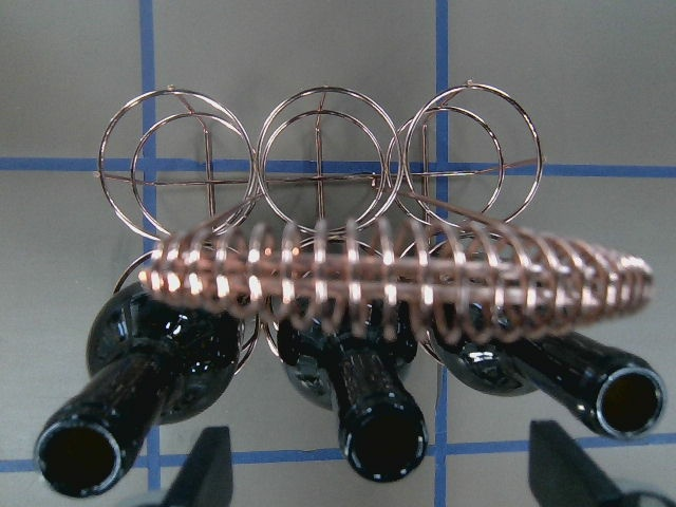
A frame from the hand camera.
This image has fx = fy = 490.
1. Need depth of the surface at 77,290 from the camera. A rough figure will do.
38 cm
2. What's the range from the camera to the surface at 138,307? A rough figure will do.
22 cm
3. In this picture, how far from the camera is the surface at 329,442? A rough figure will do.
41 cm
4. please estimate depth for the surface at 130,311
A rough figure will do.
22 cm
